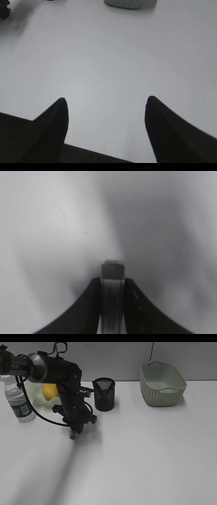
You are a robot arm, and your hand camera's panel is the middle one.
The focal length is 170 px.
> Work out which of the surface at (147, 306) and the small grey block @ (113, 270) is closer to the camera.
The surface at (147, 306).
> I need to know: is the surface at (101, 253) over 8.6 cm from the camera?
Yes.
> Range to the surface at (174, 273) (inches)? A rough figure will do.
5 in.
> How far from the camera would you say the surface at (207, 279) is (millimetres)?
118 mm.
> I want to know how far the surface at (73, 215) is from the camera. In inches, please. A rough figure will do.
4 in.
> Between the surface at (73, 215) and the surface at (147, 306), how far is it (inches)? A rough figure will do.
3 in.
